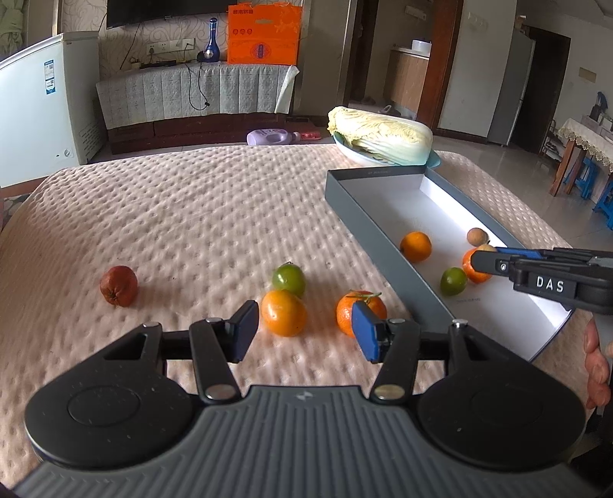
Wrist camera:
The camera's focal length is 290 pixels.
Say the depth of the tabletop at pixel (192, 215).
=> approximately 315 mm
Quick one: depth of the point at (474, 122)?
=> approximately 2427 mm
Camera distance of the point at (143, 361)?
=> approximately 65 mm
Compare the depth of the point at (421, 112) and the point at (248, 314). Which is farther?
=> the point at (421, 112)
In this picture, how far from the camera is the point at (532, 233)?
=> approximately 369 mm
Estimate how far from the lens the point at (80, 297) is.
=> approximately 201 mm
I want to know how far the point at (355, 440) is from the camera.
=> approximately 45 mm
